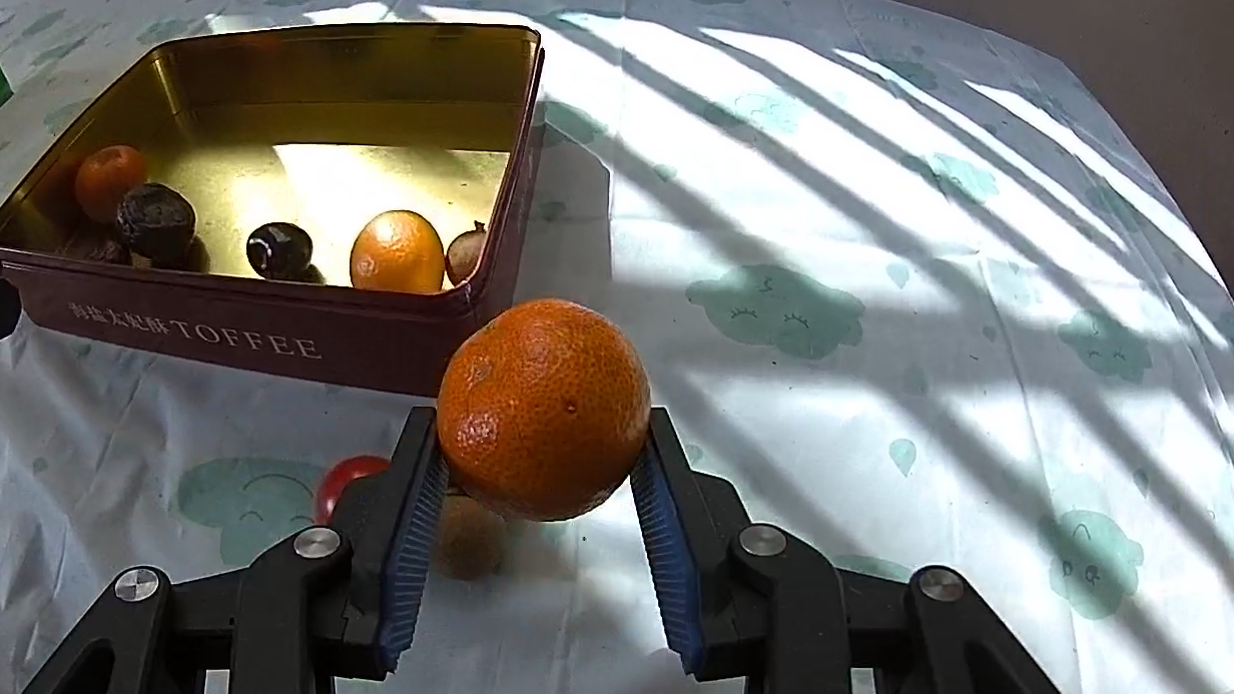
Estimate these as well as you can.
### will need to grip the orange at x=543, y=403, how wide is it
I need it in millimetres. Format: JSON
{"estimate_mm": 37}

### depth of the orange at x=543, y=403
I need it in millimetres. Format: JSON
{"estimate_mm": 97}

